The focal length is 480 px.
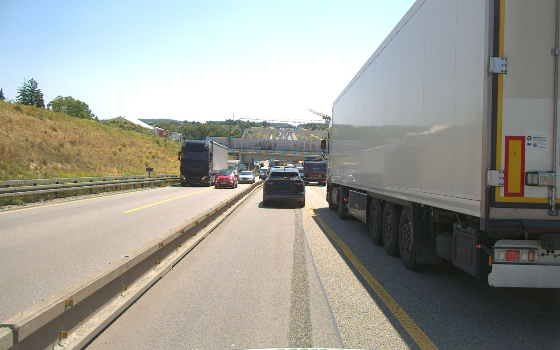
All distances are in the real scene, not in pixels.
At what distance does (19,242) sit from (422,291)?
793 cm

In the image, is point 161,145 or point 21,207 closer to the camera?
point 21,207

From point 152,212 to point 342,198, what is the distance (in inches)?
260

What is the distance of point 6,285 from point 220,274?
9.11 ft

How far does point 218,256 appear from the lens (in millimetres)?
8600

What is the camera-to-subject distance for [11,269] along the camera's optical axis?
718 cm

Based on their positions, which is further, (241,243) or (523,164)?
(241,243)

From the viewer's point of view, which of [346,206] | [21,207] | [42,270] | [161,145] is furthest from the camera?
[161,145]

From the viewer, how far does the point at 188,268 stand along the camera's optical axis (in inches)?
292

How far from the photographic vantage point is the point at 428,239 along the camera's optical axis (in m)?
6.73

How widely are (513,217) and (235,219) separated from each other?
11252 millimetres

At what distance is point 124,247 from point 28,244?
80.7 inches

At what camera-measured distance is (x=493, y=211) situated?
465 cm

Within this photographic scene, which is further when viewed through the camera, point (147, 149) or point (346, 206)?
point (147, 149)

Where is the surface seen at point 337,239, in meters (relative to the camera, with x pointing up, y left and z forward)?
(-1.39, -1.31, 10.87)

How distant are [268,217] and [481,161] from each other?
11145mm

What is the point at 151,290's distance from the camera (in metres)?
5.97

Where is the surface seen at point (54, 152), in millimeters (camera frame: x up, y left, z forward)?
(1588, 16379, 34910)

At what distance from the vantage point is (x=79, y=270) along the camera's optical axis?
7.32 meters

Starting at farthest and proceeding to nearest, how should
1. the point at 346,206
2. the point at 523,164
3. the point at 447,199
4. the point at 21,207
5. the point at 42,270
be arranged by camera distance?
the point at 21,207 > the point at 346,206 > the point at 42,270 > the point at 447,199 > the point at 523,164

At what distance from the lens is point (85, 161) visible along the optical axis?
38686mm

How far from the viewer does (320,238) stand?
35.8 feet

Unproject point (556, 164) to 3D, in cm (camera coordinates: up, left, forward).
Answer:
(9, -252, 435)
